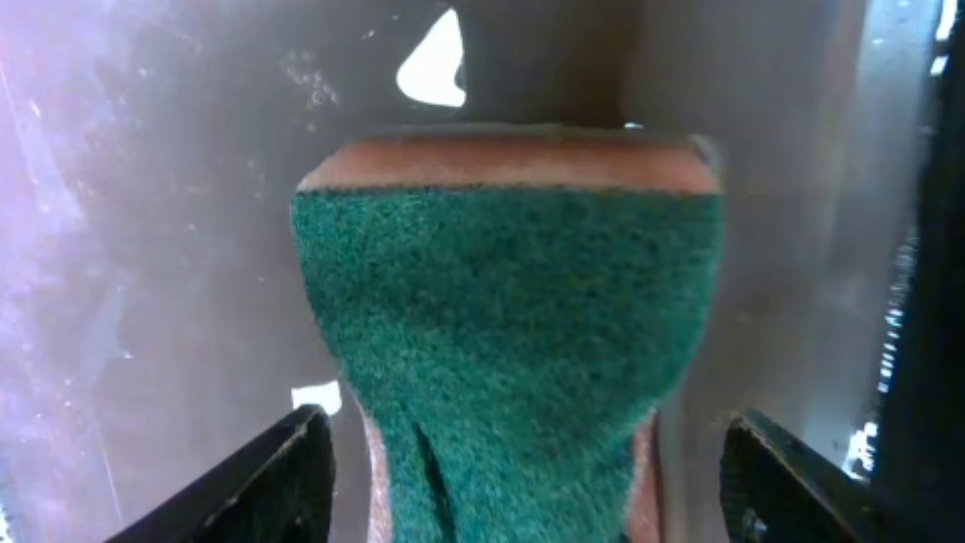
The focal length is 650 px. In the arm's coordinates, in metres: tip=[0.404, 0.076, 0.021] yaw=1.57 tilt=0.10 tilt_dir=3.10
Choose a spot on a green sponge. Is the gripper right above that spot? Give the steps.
Green sponge: pixel (511, 298)
Going straight down, the gripper lands at: (523, 442)
Error right in the image ≈ -0.002 m
Error up in the image ≈ 0.025 m
Image right, in the arm's axes = (cos(yaw), sin(yaw)) = (cos(1.57), sin(1.57)) = (0.001, 1.000)
Image up, in the arm's axes = (-sin(yaw), cos(yaw)) = (-1.000, 0.001)
Move = error right × image right + error up × image up = -0.002 × (0.001, 1.000) + 0.025 × (-1.000, 0.001) = (-0.025, -0.002) m
New position = tip + move = (0.404, 0.076) + (-0.025, -0.002) = (0.379, 0.074) m
Length of the move = √((-0.025)² + (-0.002)²) = 0.025 m
Lined up (within 0.02 m)? 0.025 ≥ 0.02, so no
